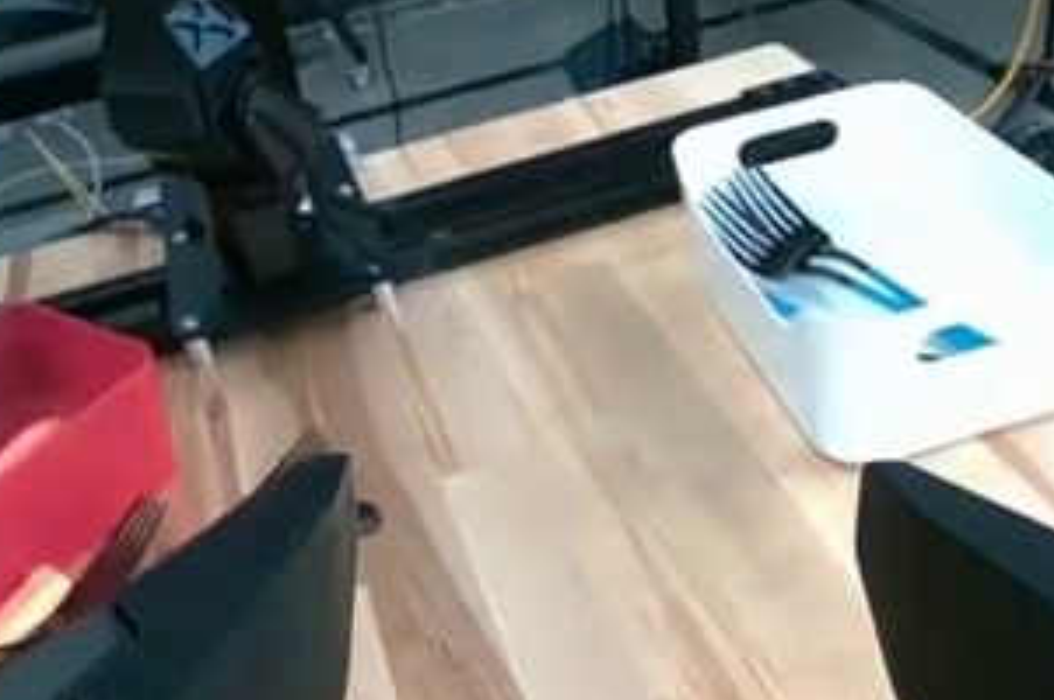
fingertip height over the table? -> 10.6 inches
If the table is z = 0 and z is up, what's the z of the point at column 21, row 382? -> 1.1 inches
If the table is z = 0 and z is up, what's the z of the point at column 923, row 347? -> 2.5 inches
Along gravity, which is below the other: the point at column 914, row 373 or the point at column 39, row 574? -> the point at column 39, row 574
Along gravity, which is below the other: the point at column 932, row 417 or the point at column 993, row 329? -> the point at column 932, row 417
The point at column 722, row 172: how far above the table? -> 2.4 inches
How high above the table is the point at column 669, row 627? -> 0.0 inches
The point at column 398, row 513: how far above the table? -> 0.0 inches
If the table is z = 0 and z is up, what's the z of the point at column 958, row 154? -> 2.7 inches
